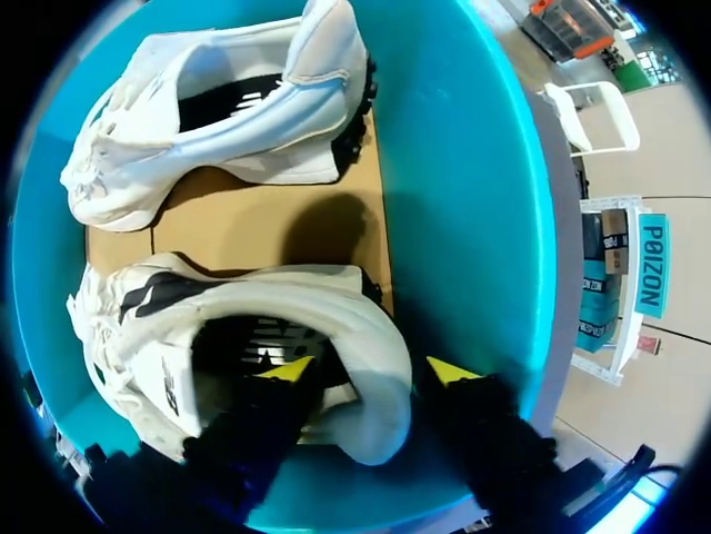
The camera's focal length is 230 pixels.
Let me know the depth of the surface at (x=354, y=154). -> The camera is 15 cm from the surface at (x=354, y=154).
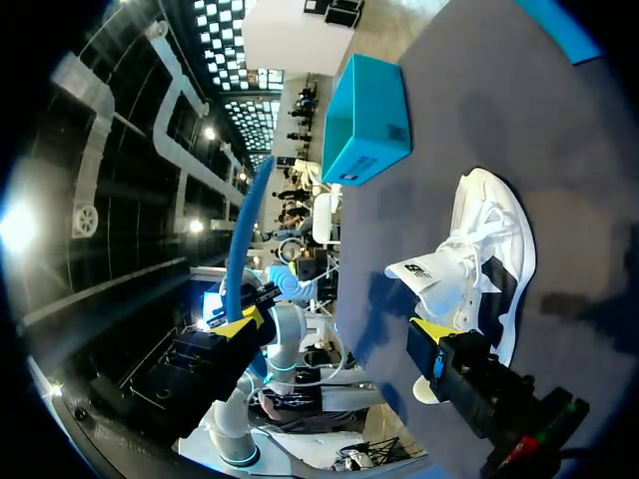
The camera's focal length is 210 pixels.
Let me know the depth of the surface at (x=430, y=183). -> The camera is 36 cm from the surface at (x=430, y=183).
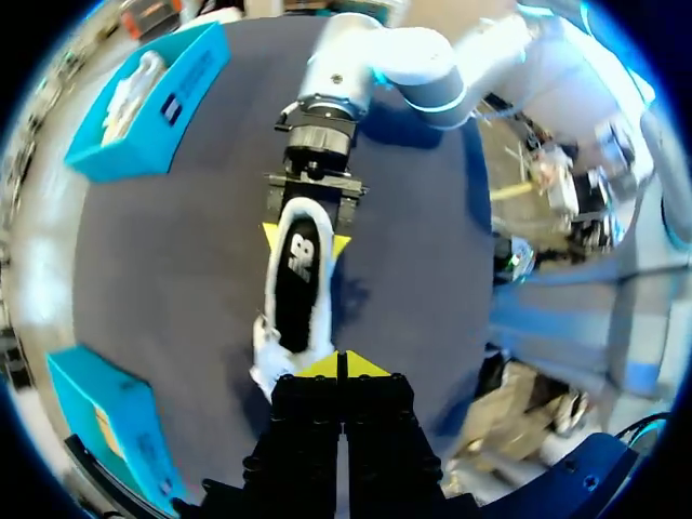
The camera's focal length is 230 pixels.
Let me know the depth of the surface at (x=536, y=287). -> The camera is 53 cm from the surface at (x=536, y=287).
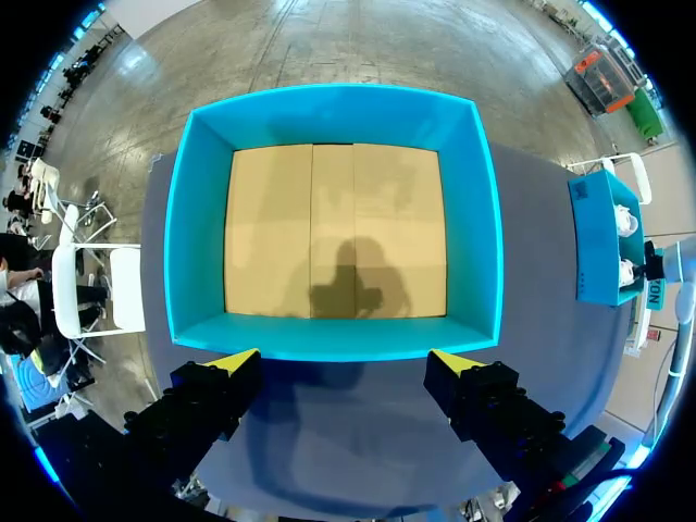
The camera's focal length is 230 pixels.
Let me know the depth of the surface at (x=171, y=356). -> The camera is 34 cm from the surface at (x=171, y=356).
